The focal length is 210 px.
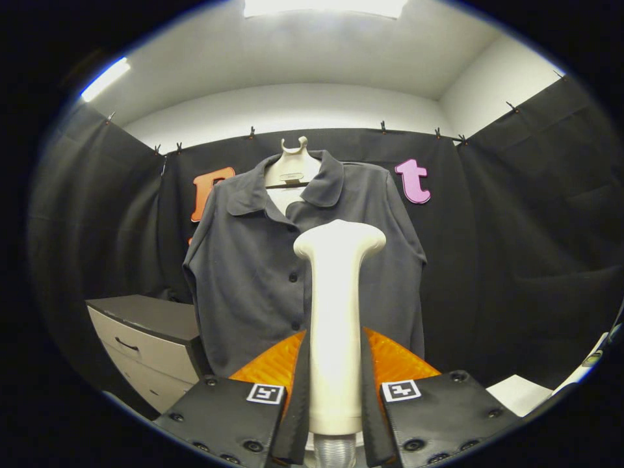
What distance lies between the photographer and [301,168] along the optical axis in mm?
435

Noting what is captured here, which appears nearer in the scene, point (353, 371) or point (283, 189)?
point (353, 371)

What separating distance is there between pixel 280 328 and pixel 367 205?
29.7cm

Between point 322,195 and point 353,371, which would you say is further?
point 322,195

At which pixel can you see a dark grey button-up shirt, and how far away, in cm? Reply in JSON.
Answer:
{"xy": [251, 273], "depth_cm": 35.9}

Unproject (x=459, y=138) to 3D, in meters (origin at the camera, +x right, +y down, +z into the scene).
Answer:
(1.095, -0.869, 1.173)

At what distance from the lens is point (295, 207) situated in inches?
15.01

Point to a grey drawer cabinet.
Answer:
[147, 338]

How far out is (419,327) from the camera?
1.067 ft

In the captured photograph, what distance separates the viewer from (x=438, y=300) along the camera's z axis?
0.897 m

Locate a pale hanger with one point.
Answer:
[293,170]

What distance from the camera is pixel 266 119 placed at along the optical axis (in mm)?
1353

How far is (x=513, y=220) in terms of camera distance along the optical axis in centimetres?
70.6

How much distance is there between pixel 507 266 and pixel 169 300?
6.268 feet

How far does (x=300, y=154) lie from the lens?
0.451 metres

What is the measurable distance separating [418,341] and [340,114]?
1681 millimetres

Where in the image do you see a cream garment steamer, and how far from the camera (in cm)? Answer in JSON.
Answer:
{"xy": [336, 312], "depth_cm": 11.8}

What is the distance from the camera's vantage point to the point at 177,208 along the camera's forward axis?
1.127 metres

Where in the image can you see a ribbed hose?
(334,450)

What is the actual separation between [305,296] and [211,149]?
1.301 meters

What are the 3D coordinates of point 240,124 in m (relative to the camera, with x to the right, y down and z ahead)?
(-0.564, -0.946, 1.344)
